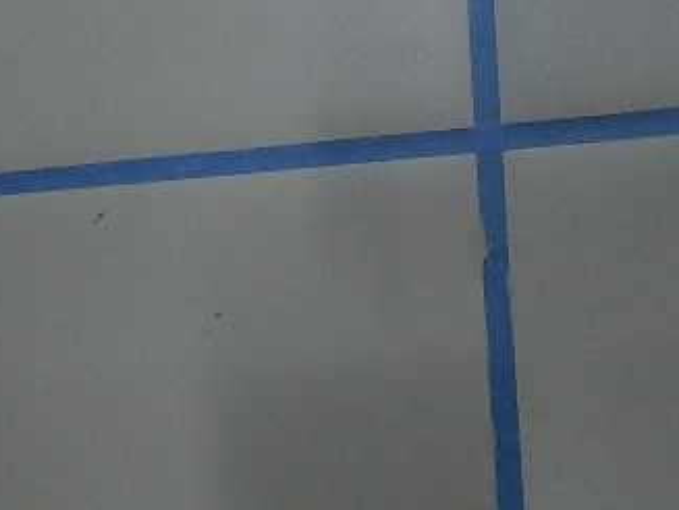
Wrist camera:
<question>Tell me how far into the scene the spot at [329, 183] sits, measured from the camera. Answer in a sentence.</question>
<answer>I'd estimate 0.376 m.</answer>
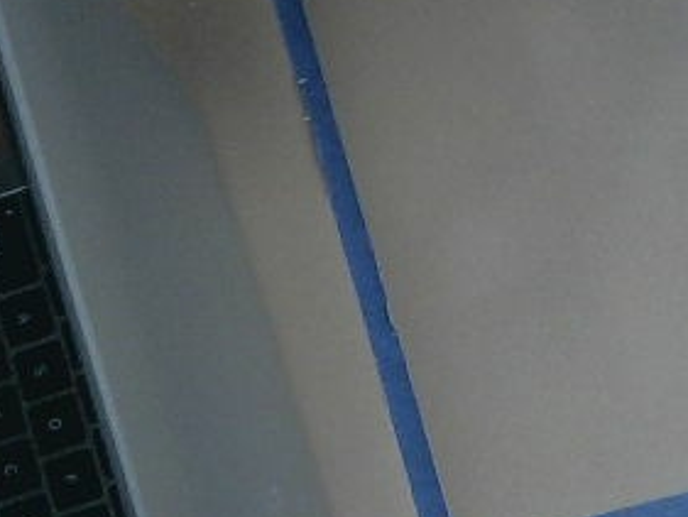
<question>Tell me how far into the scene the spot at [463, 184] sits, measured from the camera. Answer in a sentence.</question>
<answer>I'd estimate 0.387 m.</answer>
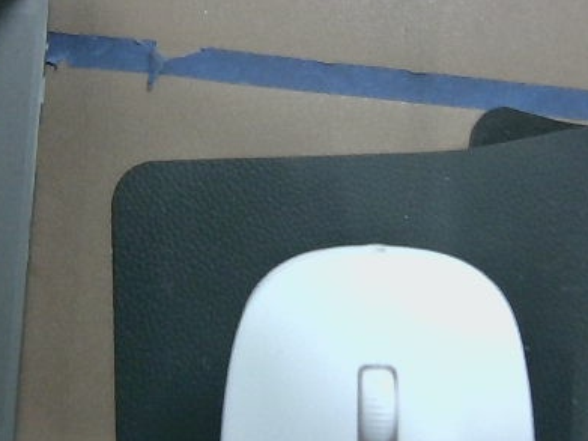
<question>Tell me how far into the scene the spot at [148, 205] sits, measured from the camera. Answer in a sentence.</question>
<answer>I'd estimate 0.192 m.</answer>
